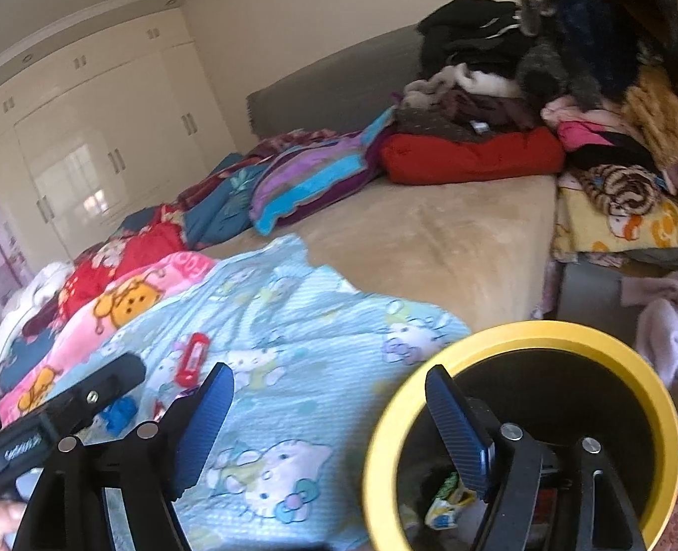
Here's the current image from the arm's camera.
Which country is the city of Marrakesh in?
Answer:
Marrakesh is in Morocco.
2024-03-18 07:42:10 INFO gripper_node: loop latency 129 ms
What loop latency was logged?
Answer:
The logged loop latency was 129 ms.
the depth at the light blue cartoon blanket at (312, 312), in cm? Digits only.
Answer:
41.7
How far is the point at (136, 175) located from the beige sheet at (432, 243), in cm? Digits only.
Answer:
282.9
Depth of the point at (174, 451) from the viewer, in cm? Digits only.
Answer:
7.0
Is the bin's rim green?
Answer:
No, it's yellow.
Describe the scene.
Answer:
A cluttered bedroom has a bed covered with colourful blankets and a tall stack of folded clothes and bedding on the right. Pale built-in cupboards line the left wall. In front, black gripper jaws reach out near a round bin with some litter inside.
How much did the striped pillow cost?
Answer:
Can't tell from the photo.
